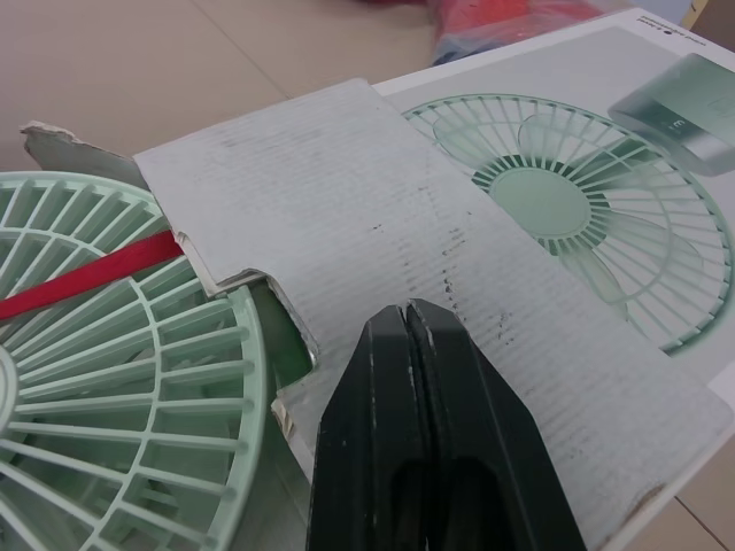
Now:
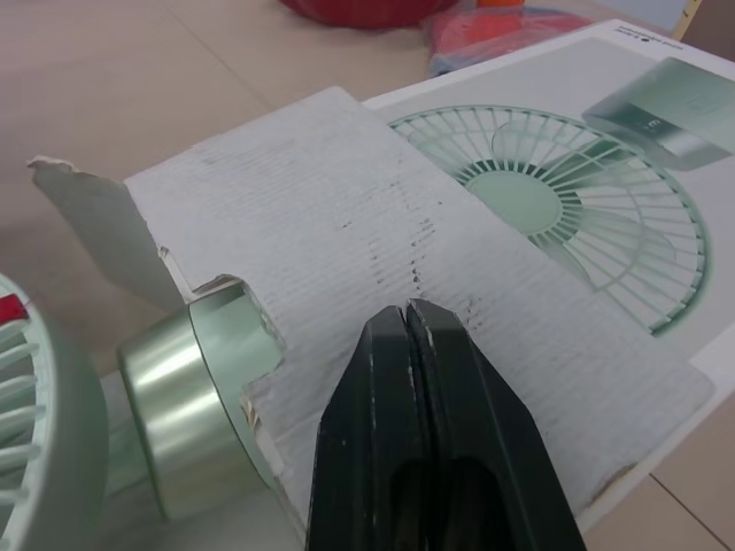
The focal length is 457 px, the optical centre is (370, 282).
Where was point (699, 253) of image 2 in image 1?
[726, 263]
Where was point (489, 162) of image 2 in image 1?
[516, 157]
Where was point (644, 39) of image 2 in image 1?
[667, 32]
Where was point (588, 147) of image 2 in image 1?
[615, 146]
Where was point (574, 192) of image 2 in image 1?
[602, 193]
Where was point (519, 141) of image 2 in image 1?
[546, 136]
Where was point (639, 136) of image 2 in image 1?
[664, 136]
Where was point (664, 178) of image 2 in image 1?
[690, 183]
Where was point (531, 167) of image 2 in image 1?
[558, 164]
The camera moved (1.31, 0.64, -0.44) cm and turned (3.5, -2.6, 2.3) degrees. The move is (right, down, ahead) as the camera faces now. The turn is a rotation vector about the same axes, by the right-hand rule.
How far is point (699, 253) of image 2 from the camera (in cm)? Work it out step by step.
Match in image 1: (726, 263)
Lens distortion: small
Corrected for the turn = (726, 263) rotated by (-3.5, 2.6, -2.3) degrees = (759, 276)
Parallax in x = 759 - 699 = 60 px
Pixels from centre = 759 - 370 = 389 px
Depth = (focal length × move right - pixels from centre × move ahead) / parallax = (457 × 1.31 - 389 × (-0.44)) / 60 = (598.67 - (-171.16)) / 60 = 769.83 / 60 = 12.8 cm
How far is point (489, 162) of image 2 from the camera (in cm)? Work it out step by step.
Match in image 1: (516, 157)
Lens distortion: small
Corrected for the turn = (516, 157) rotated by (-3.5, 2.6, -2.3) degrees = (532, 179)
Parallax in x = 532 - 489 = 43 px
Pixels from centre = 532 - 370 = 162 px
Depth = (focal length × move right - pixels from centre × move ahead) / parallax = (457 × 1.31 - 162 × (-0.44)) / 43 = (598.67 - (-71.28)) / 43 = 669.95 / 43 = 15.6 cm
